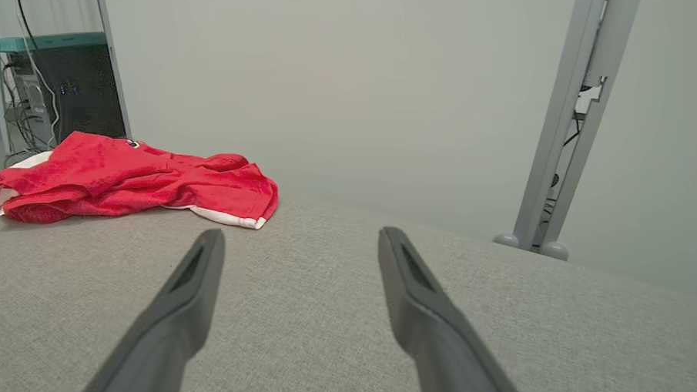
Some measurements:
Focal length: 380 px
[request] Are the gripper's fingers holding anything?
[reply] No, they're empty.
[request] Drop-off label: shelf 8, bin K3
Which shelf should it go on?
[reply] Shelf 8
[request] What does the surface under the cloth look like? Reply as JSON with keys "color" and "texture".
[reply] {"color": "grey", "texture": "speckled, fabric-like"}
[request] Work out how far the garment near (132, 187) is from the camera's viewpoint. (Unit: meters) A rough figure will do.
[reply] 0.40
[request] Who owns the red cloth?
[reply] Can't tell from the photo.
